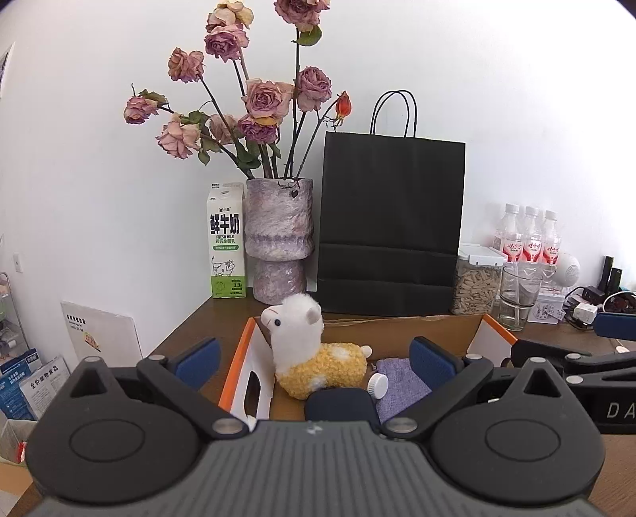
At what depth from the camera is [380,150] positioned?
1.577 ft

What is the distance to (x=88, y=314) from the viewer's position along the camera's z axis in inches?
31.78

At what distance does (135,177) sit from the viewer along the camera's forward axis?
2.130ft

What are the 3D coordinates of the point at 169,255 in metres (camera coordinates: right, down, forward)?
(-0.372, -0.028, 0.697)

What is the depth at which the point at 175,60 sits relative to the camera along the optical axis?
0.363 m

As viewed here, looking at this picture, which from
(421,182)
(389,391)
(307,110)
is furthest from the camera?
(421,182)

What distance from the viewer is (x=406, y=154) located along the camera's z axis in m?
0.473

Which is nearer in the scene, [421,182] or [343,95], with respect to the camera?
[343,95]

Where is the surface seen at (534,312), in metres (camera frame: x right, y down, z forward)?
(0.448, 0.095, 0.480)

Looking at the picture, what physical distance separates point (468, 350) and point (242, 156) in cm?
48.8

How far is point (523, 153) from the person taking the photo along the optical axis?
1.688 ft

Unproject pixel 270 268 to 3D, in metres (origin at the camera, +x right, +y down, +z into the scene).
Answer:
(-0.083, 0.005, 0.552)

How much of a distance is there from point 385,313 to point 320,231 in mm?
195

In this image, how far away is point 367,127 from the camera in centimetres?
55.1

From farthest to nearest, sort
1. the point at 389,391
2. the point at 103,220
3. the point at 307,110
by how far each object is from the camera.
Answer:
the point at 103,220 → the point at 307,110 → the point at 389,391

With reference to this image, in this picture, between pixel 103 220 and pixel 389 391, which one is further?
pixel 103 220

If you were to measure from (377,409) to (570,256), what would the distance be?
616 millimetres

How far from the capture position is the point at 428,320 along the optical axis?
374mm

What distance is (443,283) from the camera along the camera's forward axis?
0.510 m

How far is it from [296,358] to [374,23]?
0.668 metres

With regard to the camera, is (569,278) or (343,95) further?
(569,278)

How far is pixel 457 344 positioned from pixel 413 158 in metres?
0.314

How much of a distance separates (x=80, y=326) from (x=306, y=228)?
953 mm
